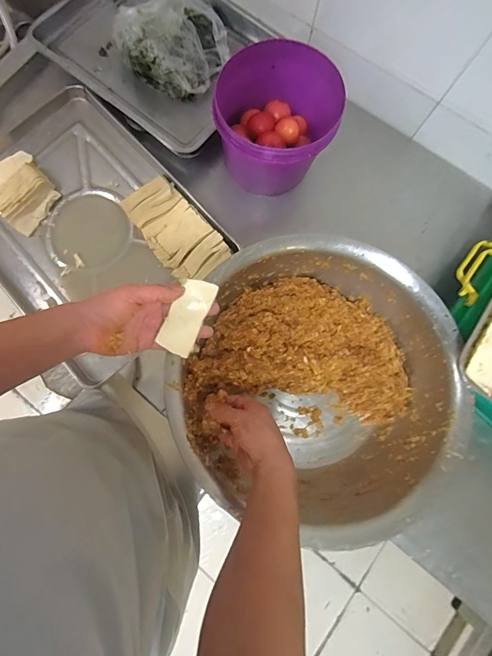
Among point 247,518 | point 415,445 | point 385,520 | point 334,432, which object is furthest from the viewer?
point 334,432

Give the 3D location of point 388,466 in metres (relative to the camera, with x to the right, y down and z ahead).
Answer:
(0.233, 0.226, 0.666)

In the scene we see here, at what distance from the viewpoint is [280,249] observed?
640 millimetres

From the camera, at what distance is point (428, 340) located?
2.171ft

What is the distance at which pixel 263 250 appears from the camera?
0.633m

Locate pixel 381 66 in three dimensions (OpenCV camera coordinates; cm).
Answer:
(28.0, -54.4, 73.7)

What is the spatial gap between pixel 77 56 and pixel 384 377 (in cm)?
93.5

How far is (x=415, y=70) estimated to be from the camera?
2.377 ft

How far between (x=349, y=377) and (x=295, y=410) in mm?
123

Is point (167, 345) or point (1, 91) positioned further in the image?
point (1, 91)

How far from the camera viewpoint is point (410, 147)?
814 mm

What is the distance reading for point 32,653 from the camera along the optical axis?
0.712 feet

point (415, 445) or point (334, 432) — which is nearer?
point (415, 445)

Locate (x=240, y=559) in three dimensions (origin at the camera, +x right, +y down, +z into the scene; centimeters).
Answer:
(-0.9, 25.5, 44.2)

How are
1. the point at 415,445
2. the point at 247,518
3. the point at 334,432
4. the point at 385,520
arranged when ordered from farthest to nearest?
the point at 334,432 → the point at 415,445 → the point at 385,520 → the point at 247,518

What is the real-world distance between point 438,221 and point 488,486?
0.513m

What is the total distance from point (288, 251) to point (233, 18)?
1.992ft

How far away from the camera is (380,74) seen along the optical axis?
2.458 ft

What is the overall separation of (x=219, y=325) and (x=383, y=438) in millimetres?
357

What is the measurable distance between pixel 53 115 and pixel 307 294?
683 millimetres

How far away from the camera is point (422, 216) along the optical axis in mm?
795

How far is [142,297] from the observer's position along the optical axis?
442mm

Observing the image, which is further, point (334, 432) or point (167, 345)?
point (334, 432)
